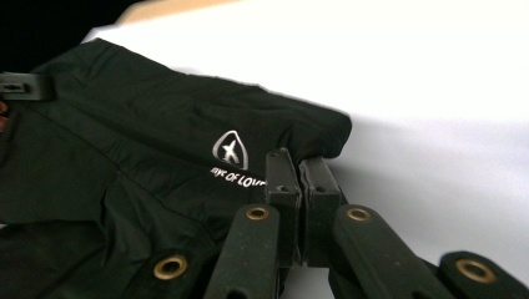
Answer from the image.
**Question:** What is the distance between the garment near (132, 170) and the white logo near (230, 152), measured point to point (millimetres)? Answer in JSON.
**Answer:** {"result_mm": 84}

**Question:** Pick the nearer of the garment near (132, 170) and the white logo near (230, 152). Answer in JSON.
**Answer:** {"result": "white logo"}

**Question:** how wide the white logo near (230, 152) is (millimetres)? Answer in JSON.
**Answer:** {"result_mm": 17}

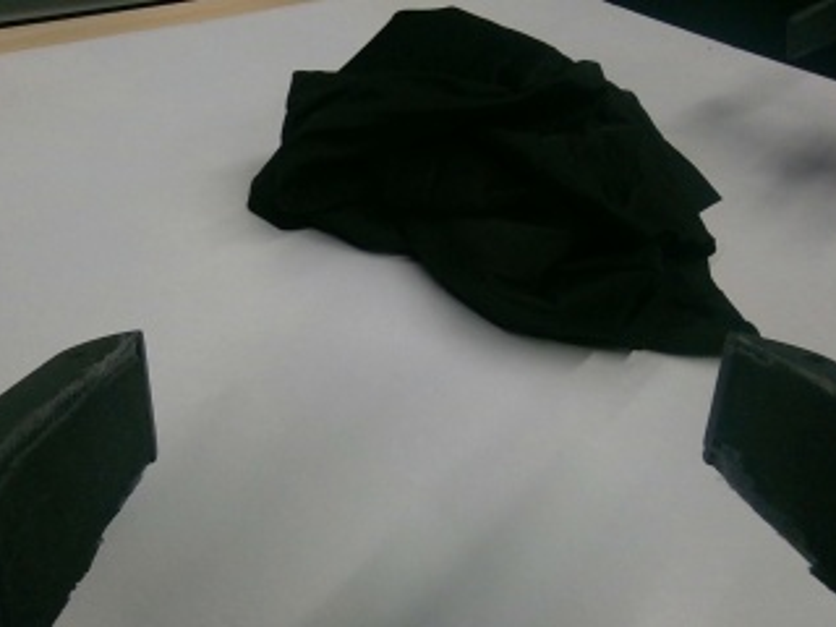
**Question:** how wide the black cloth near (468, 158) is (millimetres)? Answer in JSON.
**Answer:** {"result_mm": 108}

